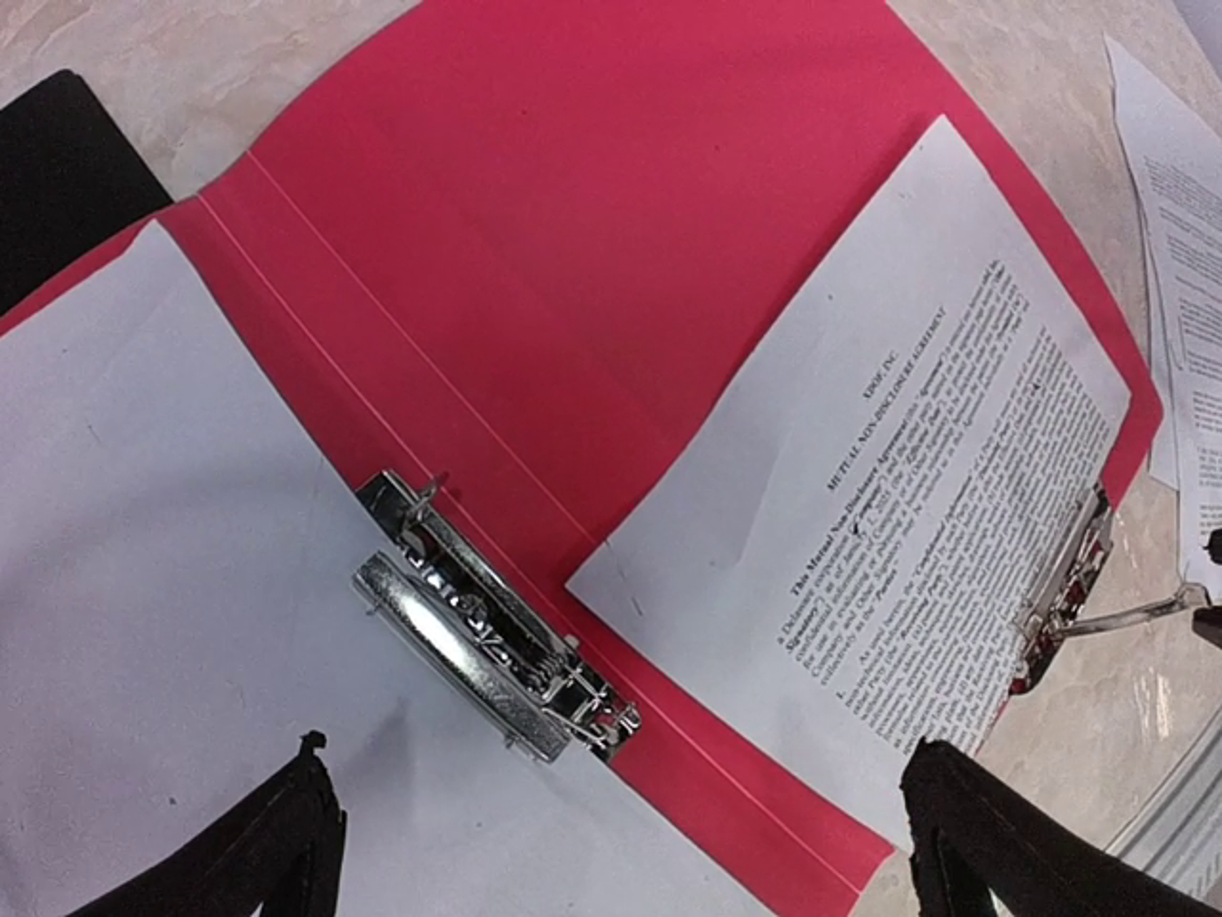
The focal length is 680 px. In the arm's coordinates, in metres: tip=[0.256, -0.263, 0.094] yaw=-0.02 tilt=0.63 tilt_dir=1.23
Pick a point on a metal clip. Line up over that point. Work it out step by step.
Metal clip: pixel (524, 673)
Going straight down, the gripper lands at: (557, 699)
Error right in the picture ≈ -0.008 m
Error up in the picture ≈ 0.007 m
Picture right, in the arm's axes = (cos(yaw), sin(yaw)) = (cos(-0.02), sin(-0.02)) = (1.000, -0.020)
Picture up, in the arm's axes = (-sin(yaw), cos(yaw)) = (0.020, 1.000)
Move = error right * picture right + error up * picture up = -0.008 * (1.000, -0.020) + 0.007 * (0.020, 1.000) = (-0.008, 0.007) m
Target = tip + move = (0.256, -0.263) + (-0.008, 0.007) = (0.248, -0.256) m
Length of the move = sqrt((-0.008)^2 + 0.007^2) = 0.011 m
Lined up to begin with (within 0.02 m)? 0.011 < 0.02, so yes
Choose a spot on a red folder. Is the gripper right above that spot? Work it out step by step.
Red folder: pixel (506, 249)
Going straight down, the gripper lands at: (557, 699)
Error right in the picture ≈ -0.011 m
Error up in the picture ≈ 0.121 m
Picture right, in the arm's axes = (cos(yaw), sin(yaw)) = (cos(-0.02), sin(-0.02)) = (1.000, -0.020)
Picture up, in the arm's axes = (-sin(yaw), cos(yaw)) = (0.020, 1.000)
Move = error right * picture right + error up * picture up = -0.011 * (1.000, -0.020) + 0.121 * (0.020, 1.000) = (-0.009, 0.121) m
Target = tip + move = (0.256, -0.263) + (-0.009, 0.121) = (0.247, -0.142) m
Length of the move = sqrt((-0.009)^2 + 0.121^2) = 0.121 m
Lined up (within 0.02 m)? 0.121 >= 0.02, so no
